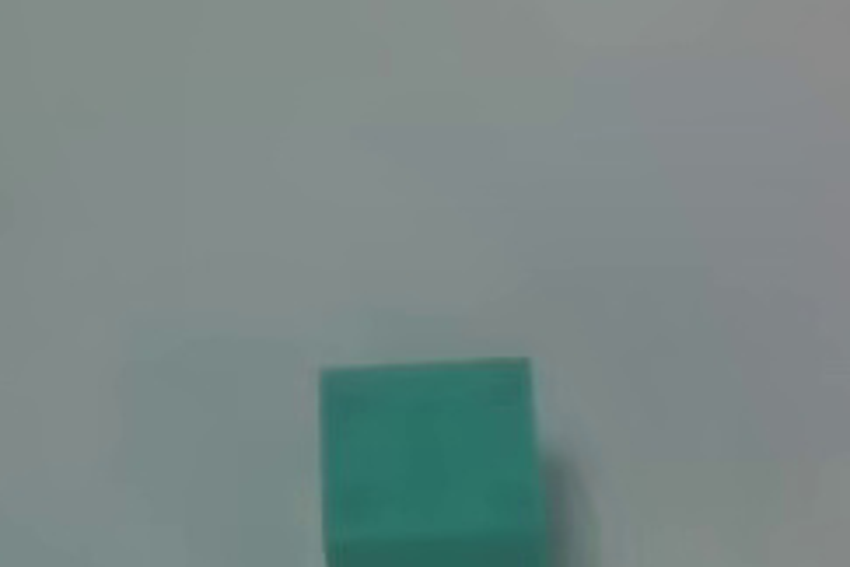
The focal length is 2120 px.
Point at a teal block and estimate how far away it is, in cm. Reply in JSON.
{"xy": [431, 502], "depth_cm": 39.2}
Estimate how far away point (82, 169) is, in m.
0.516
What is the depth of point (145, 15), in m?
0.549
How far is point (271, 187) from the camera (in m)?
0.503
